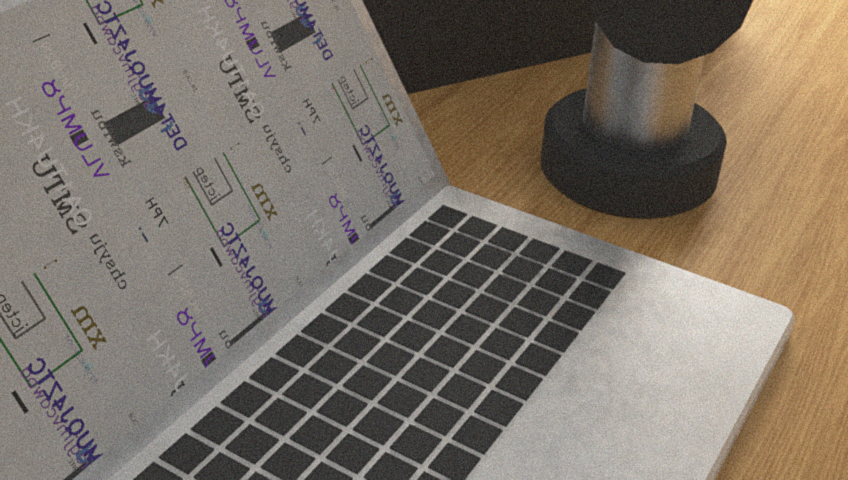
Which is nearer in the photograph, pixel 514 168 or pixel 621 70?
pixel 621 70

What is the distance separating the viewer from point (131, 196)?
0.442m

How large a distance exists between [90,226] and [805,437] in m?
0.324

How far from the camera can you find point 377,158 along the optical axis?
0.557 m

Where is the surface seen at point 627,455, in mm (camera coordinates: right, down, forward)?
(85, 90, 432)

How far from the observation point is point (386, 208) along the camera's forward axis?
0.556 metres

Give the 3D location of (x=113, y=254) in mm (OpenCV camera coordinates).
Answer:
(-130, 6, 431)

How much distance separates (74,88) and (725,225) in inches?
14.30

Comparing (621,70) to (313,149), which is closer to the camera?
(313,149)

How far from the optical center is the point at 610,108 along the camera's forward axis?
0.584 metres

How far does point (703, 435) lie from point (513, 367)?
3.48 inches

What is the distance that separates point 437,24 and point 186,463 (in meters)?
0.375

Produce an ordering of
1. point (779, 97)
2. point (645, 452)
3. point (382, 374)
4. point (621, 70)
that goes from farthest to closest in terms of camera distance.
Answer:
point (779, 97), point (621, 70), point (382, 374), point (645, 452)

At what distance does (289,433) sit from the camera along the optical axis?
0.437 meters

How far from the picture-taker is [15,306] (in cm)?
39.7

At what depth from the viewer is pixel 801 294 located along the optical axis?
1.783 feet

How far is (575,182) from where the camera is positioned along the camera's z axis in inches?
23.47
